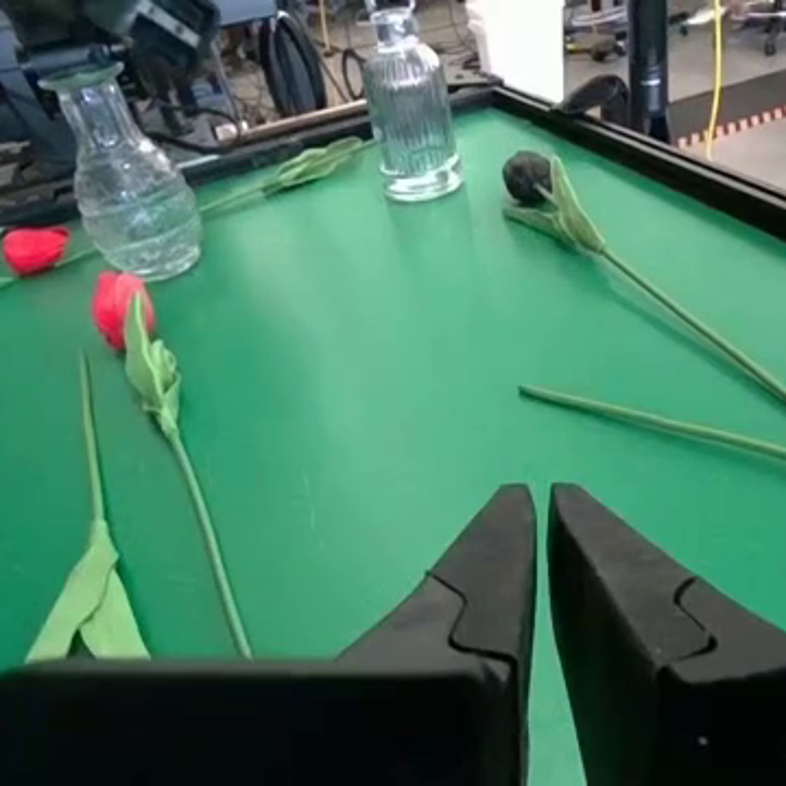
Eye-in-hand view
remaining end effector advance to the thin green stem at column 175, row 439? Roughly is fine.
21 cm.
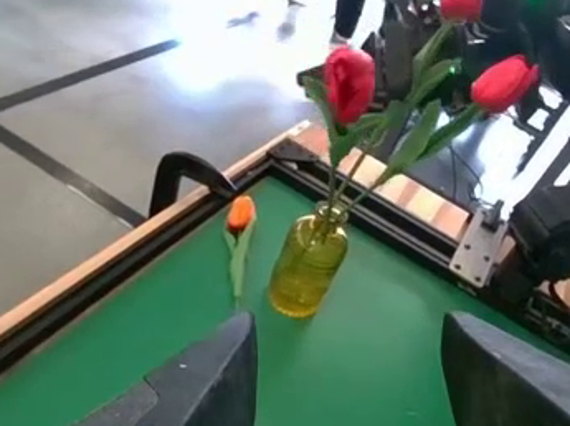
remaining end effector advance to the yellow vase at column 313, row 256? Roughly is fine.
40 cm.
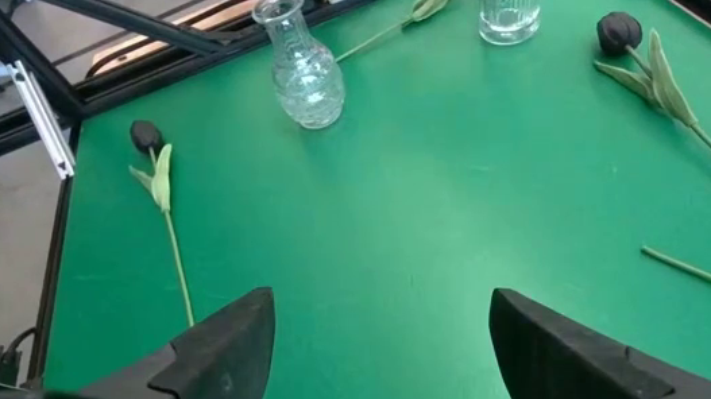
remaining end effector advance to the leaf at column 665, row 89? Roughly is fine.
30 cm.
